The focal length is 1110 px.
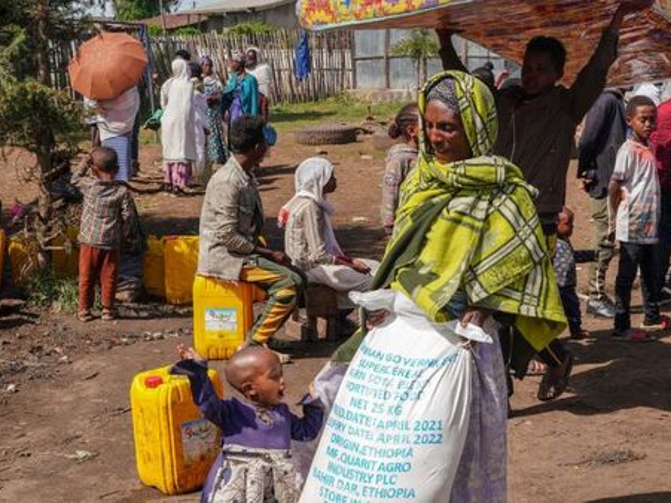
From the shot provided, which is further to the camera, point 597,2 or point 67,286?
point 67,286

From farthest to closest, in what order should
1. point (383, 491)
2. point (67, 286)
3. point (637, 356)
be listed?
point (67, 286) > point (637, 356) > point (383, 491)

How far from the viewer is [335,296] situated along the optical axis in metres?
8.09

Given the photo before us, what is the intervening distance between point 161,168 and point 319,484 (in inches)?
554

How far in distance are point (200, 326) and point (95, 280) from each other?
1640 mm

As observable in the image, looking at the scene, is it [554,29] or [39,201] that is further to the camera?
[39,201]

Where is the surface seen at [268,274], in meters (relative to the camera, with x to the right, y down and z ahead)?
(-0.45, 0.16, 7.49)

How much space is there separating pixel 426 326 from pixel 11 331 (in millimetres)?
5707

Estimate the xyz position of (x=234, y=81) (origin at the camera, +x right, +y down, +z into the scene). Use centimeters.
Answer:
(-147, -248, 1617)

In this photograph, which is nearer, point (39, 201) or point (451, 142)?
point (451, 142)

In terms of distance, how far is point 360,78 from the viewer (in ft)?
98.2

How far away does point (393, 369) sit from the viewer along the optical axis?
3769mm

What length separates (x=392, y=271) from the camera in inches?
161

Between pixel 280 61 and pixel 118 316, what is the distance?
68.3 feet

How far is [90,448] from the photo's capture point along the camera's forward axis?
6408 mm

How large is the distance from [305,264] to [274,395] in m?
3.55

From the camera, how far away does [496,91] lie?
5998 millimetres

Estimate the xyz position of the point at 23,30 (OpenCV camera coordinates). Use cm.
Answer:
(-261, -185, 936)

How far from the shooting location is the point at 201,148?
1551 centimetres

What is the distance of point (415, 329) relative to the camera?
12.8 feet

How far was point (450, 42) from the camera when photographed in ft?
19.1

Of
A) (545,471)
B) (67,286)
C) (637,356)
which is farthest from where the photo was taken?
(67,286)

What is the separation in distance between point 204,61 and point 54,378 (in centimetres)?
1065
